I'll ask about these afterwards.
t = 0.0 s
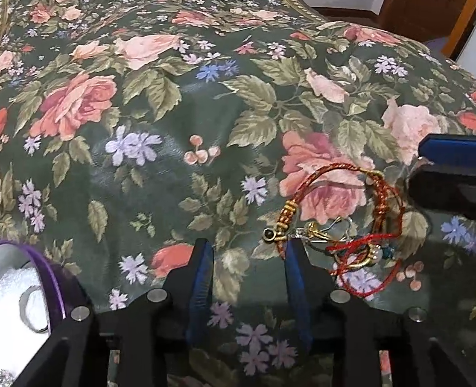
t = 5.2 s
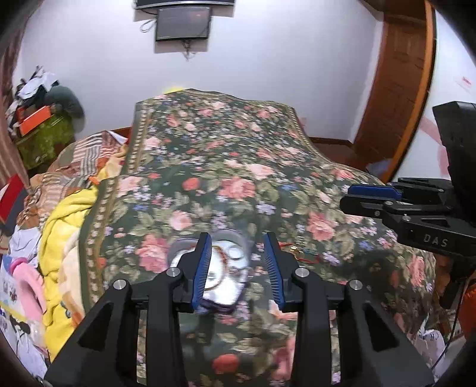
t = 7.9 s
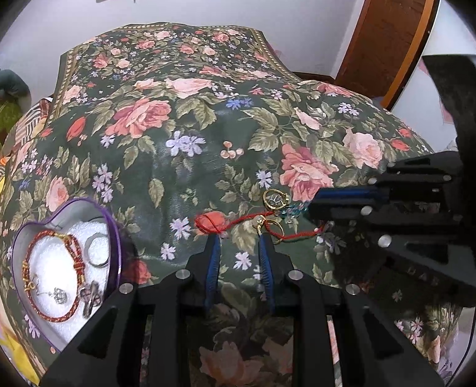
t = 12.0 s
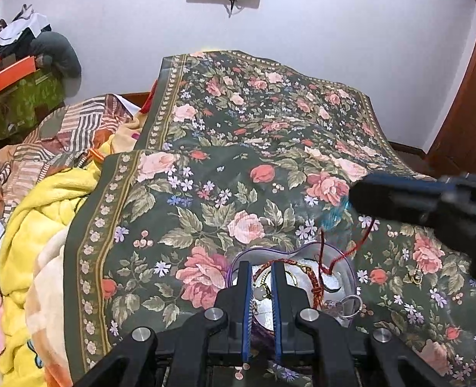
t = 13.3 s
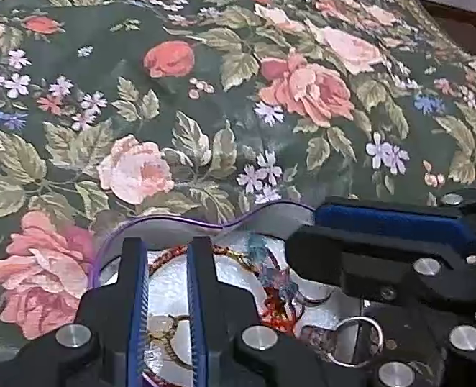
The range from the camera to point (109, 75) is 227 mm.
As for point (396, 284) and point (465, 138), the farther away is point (465, 138).
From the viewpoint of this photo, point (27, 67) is 219 mm away.
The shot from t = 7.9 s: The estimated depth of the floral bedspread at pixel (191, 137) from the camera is 139 mm.
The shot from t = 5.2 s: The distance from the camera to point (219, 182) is 311 mm.
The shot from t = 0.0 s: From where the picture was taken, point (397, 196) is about 127 mm away.
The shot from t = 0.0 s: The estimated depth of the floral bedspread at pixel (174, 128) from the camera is 132 mm.
